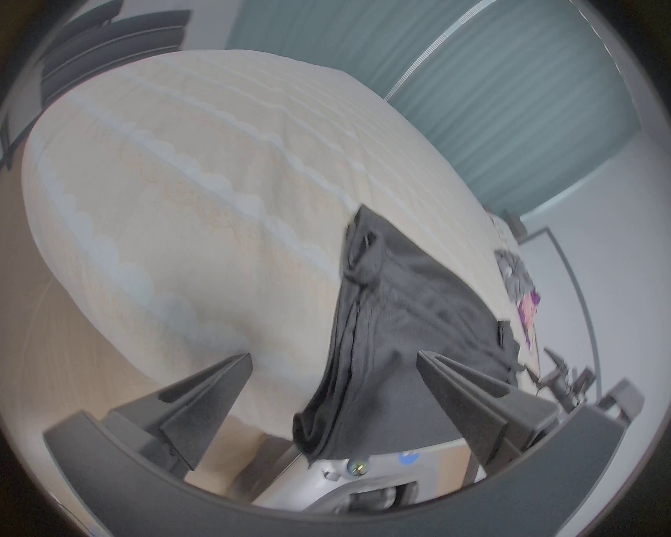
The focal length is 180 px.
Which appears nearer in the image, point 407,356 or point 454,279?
point 407,356

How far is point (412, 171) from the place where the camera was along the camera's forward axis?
349mm

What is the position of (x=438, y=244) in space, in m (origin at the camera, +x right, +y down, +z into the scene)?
(0.163, -0.038, 0.260)

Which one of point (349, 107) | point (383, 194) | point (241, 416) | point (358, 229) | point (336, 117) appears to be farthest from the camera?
point (349, 107)

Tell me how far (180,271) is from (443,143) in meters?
1.762

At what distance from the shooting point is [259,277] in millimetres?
98

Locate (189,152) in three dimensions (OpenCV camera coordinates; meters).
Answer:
(-0.105, -0.085, 0.095)

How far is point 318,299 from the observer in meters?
0.114

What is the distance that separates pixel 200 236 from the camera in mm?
86

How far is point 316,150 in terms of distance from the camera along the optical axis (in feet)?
0.585

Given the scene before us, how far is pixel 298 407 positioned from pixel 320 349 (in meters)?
0.036

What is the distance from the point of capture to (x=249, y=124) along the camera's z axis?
13.8 centimetres

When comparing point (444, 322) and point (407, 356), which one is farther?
point (444, 322)

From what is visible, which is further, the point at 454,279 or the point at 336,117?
the point at 336,117

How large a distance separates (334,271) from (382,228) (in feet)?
0.250

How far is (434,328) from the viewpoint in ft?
0.525

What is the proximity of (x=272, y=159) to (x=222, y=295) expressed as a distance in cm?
11.8

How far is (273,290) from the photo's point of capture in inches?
3.94

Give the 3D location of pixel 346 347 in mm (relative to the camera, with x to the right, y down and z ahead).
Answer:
(8, 49, 107)

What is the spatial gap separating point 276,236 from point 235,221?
28 mm

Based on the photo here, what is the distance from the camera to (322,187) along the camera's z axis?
0.518 feet

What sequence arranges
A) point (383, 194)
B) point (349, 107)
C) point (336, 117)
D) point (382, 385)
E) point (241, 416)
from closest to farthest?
point (241, 416), point (382, 385), point (383, 194), point (336, 117), point (349, 107)

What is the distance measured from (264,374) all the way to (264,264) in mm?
61
